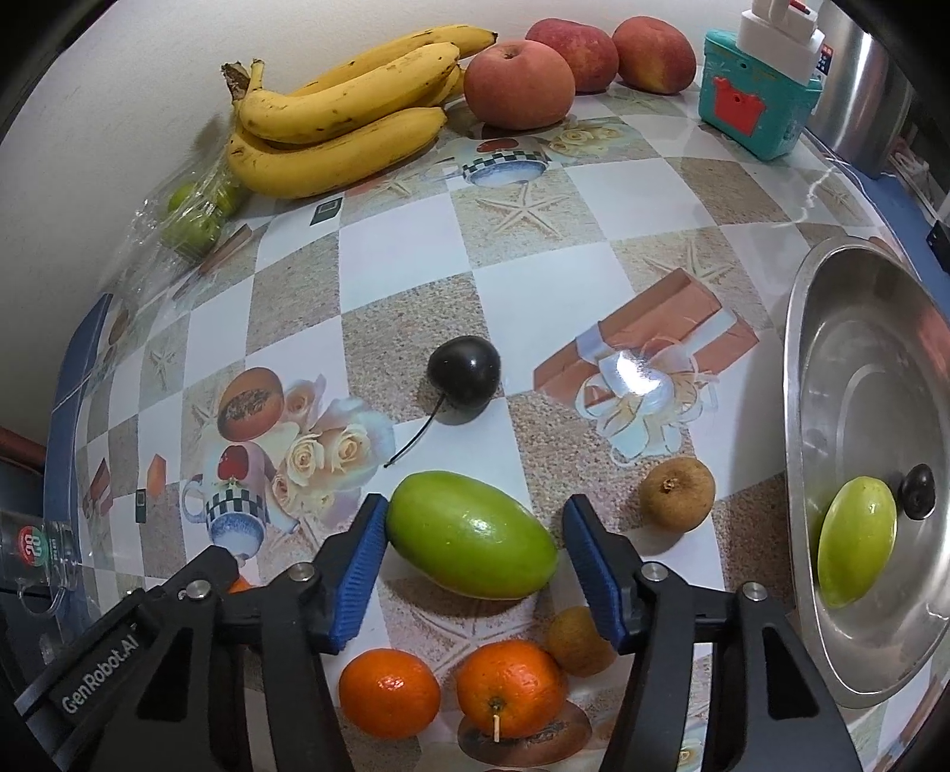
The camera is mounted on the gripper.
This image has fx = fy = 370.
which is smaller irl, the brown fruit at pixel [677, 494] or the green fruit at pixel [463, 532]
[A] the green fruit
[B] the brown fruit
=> B
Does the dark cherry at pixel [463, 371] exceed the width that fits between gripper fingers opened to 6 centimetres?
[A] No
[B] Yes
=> A
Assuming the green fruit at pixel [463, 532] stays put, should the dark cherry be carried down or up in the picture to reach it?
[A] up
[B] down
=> B
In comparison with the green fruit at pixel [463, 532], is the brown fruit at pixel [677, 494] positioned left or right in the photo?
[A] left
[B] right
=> B
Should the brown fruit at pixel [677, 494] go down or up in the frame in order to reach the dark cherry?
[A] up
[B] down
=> A
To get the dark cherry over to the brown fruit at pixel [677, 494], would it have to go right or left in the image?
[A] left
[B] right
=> B
